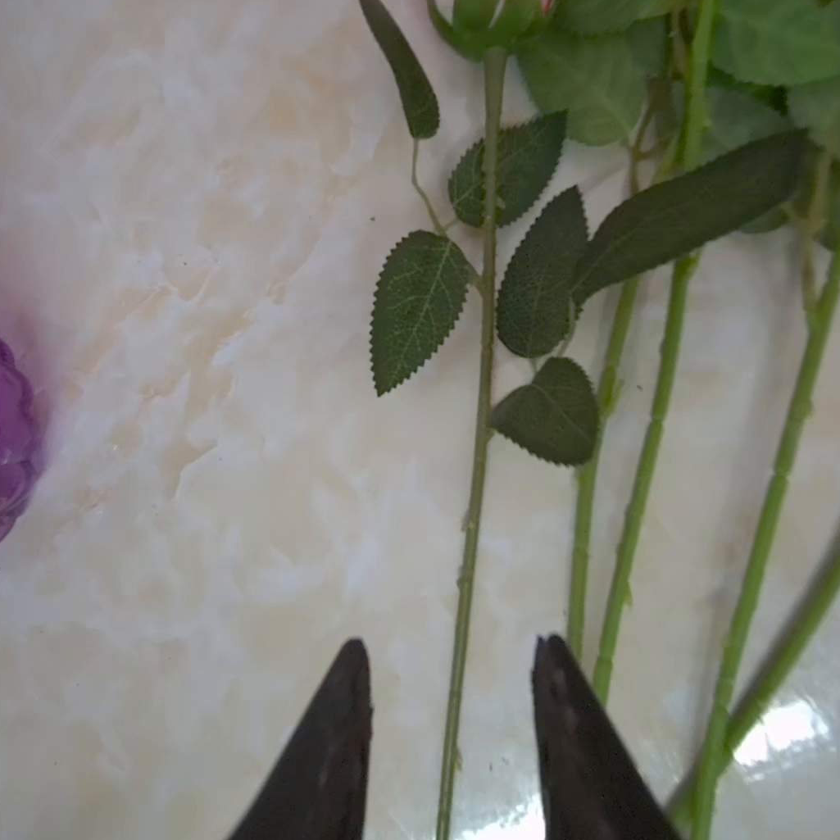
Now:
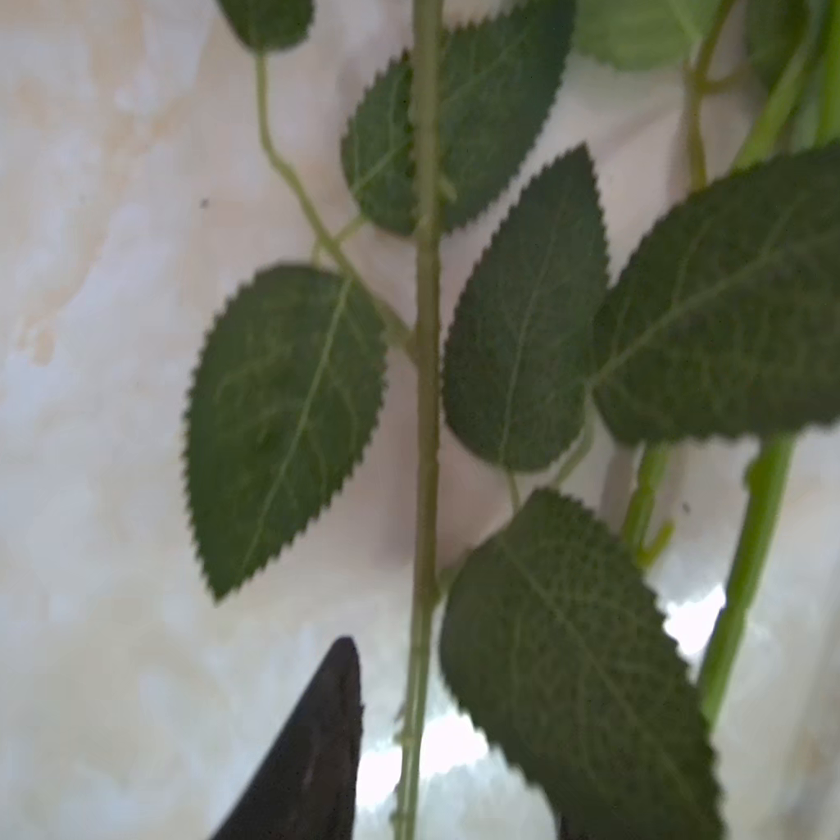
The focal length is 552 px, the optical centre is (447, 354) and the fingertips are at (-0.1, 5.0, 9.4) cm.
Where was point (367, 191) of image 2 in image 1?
[460, 206]
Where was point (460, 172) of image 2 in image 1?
[508, 197]
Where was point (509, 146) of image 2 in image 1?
[534, 185]
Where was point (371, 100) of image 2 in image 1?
[463, 162]
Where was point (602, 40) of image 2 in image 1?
[580, 132]
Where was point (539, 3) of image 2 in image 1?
[549, 116]
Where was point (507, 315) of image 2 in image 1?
[533, 273]
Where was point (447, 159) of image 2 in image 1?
[501, 190]
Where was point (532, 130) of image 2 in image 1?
[546, 177]
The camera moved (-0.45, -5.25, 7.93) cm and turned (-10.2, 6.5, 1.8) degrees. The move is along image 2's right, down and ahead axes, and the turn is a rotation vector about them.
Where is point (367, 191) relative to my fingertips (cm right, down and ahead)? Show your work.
Same point in image 1: (460, 206)
Lens distortion: small, but non-square pixels can throw off triangulation
Depth: about 9.4 cm
Right of the camera: about -1.4 cm
Down from the camera: about -2.6 cm
Offset = (right, down, depth) - fingertips = (-1.4, -2.6, 9.4) - (-0.1, 5.0, 9.4) = (-1.3, -7.6, 0.0) cm
If I closed now, would that point be between the fingertips? no
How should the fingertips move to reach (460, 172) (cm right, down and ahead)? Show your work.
Same point in image 1: (508, 197)
Lens distortion: small, but non-square pixels can throw off triangulation
Depth: about 9.5 cm
Right of the camera: about 0.2 cm
Down from the camera: about -2.9 cm
Offset = (right, down, depth) - fingertips = (0.2, -2.9, 9.5) - (-0.1, 5.0, 9.4) = (0.3, -7.9, 0.1) cm
If I closed now, would that point be between the fingertips? no
